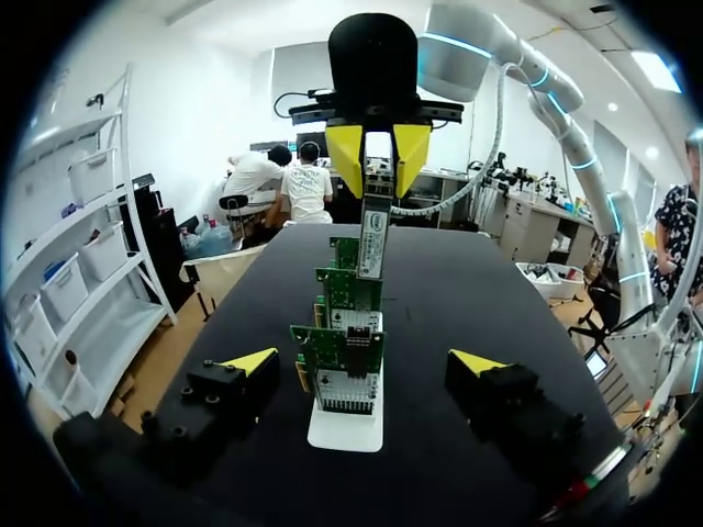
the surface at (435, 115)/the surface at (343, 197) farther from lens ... the surface at (343, 197)
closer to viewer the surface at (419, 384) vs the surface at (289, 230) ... the surface at (419, 384)
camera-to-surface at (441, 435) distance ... 201 mm
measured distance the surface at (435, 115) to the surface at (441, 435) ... 321 mm
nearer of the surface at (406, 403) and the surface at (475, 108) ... the surface at (406, 403)
